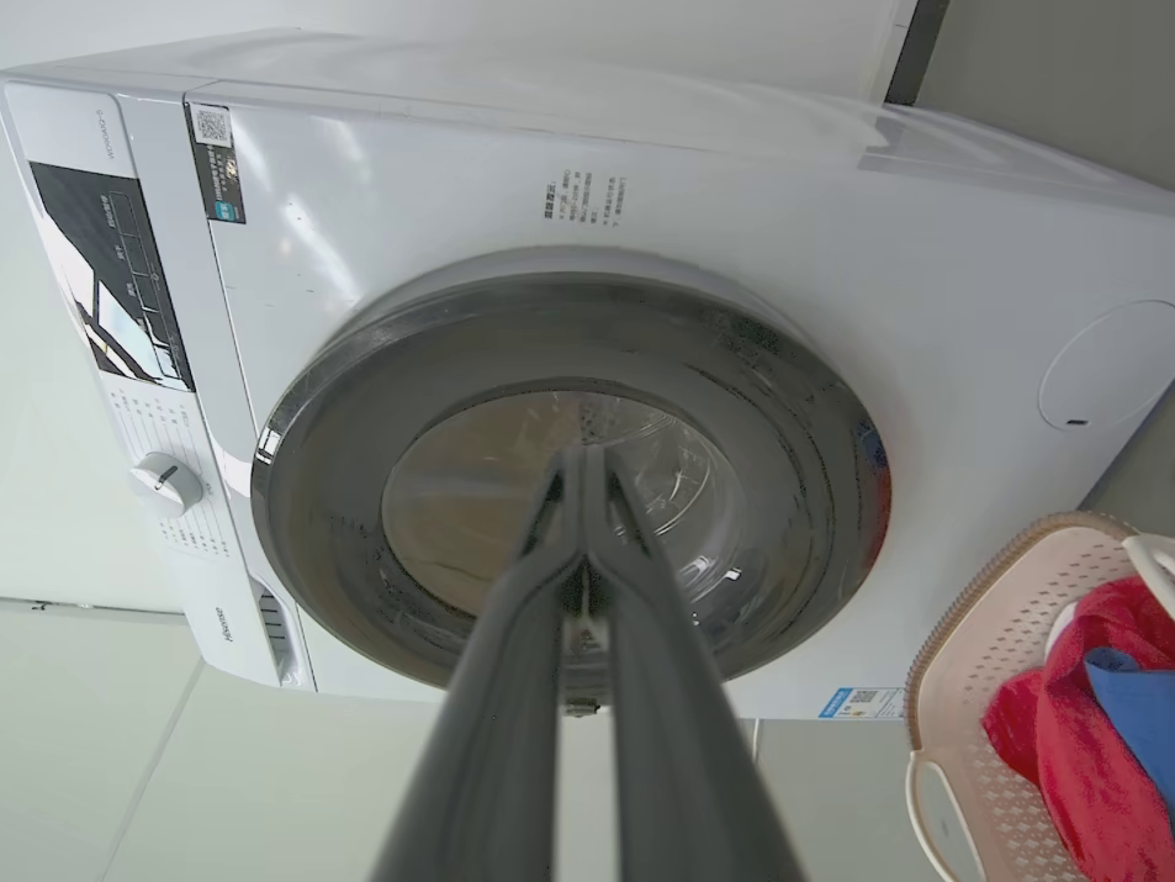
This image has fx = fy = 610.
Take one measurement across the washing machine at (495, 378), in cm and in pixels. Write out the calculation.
Physical size ≈ 80.1 cm
Edge pixels: (84, 341), (1129, 437)
Size in pixels = √((1129 − 84)² + (437 − 341)²) = 1049 px
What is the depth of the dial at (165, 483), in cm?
47.5
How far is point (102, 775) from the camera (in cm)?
105.4
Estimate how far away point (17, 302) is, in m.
0.936
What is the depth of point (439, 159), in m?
0.342
